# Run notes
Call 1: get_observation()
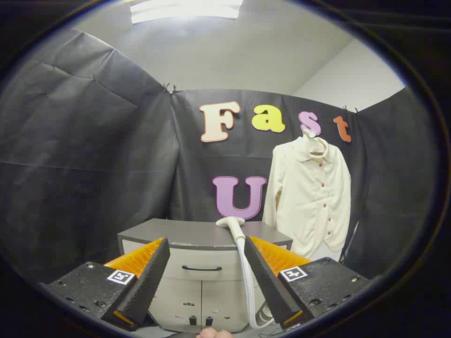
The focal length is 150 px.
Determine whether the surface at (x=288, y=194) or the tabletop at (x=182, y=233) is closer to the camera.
the tabletop at (x=182, y=233)

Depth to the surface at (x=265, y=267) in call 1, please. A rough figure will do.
86 millimetres

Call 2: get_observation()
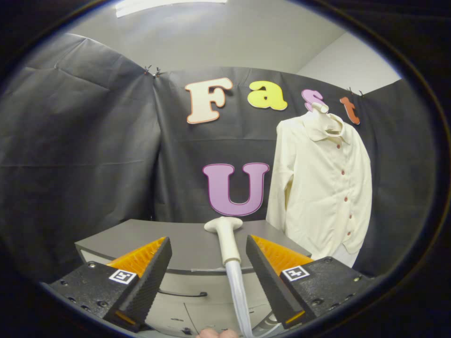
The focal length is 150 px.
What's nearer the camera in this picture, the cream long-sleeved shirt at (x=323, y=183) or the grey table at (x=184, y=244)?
the grey table

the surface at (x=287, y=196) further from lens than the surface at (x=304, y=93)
no

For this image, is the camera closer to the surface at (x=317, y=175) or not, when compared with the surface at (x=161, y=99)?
yes

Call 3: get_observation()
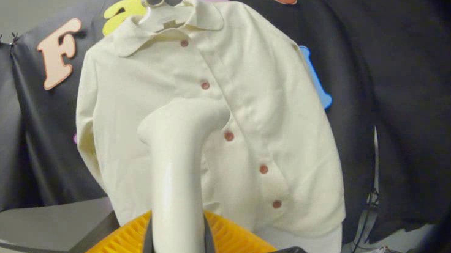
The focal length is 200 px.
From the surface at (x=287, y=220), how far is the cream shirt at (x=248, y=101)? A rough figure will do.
240 millimetres

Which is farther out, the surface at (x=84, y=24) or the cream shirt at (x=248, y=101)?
the surface at (x=84, y=24)

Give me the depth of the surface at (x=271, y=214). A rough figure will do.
296 millimetres

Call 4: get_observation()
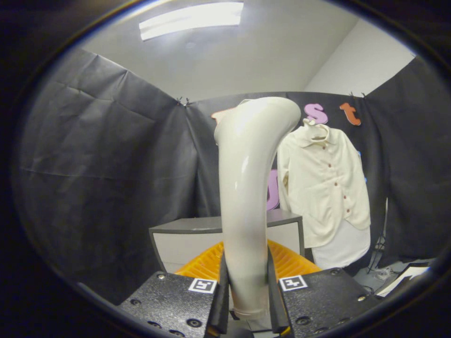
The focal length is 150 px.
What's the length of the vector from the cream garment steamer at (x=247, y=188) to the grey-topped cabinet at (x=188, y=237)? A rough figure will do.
432 millimetres

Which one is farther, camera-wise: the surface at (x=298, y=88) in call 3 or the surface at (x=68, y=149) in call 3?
the surface at (x=68, y=149) in call 3

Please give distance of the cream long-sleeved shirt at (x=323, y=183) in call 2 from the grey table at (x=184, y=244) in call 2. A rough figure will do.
423 millimetres

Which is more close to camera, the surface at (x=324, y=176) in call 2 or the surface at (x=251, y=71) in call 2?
the surface at (x=324, y=176) in call 2

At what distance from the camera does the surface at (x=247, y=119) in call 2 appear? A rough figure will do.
770 millimetres

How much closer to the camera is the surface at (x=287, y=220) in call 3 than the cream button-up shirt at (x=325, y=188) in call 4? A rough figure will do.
243 millimetres

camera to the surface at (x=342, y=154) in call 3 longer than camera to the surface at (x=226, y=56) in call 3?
yes

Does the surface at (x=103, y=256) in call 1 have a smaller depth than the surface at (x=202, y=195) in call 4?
yes

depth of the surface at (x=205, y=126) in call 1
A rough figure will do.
949 millimetres

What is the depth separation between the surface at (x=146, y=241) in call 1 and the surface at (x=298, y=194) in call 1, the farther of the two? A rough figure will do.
210 millimetres

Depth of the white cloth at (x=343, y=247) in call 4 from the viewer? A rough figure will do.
429 millimetres

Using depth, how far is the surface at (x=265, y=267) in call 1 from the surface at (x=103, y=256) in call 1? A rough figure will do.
645 millimetres

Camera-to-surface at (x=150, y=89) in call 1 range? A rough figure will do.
695 millimetres

